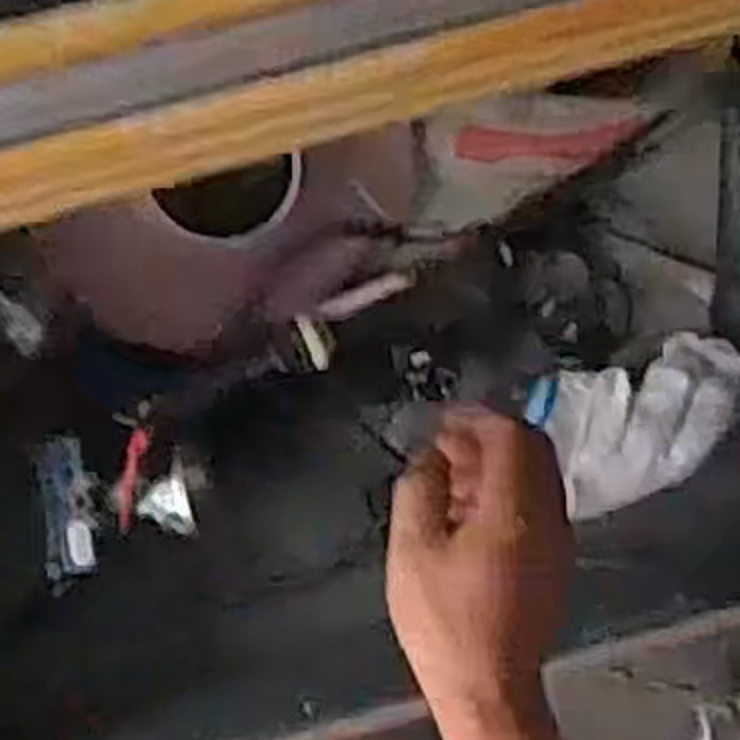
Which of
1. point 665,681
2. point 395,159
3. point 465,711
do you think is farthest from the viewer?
point 665,681

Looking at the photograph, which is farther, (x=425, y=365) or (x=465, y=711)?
(x=425, y=365)

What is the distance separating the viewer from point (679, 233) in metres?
0.706

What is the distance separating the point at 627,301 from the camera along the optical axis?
69.6 centimetres

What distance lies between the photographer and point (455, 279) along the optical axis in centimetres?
66.9

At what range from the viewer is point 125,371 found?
2.181ft

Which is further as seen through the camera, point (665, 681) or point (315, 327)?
point (665, 681)

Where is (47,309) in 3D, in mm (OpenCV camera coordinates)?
(-165, -31, 651)

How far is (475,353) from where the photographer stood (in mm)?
677

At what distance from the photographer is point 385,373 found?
674mm

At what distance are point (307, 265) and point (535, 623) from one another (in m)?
0.225

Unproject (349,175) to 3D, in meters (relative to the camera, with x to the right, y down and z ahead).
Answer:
(-0.011, -0.100, 0.653)

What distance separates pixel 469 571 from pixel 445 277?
0.674 feet

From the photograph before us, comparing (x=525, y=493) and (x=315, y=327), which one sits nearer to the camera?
(x=525, y=493)

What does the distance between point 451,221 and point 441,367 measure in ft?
0.252

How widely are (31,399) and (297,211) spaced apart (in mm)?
168

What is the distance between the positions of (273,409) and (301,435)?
2.0 cm

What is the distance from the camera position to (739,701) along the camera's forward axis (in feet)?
3.701

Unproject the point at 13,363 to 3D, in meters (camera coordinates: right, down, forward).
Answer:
(-0.182, -0.004, 0.650)

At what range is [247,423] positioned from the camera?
0.672 meters

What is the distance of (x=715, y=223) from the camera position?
70.2cm

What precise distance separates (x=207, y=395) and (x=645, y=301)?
0.246 metres

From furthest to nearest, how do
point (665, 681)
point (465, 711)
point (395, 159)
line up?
point (665, 681) > point (395, 159) > point (465, 711)
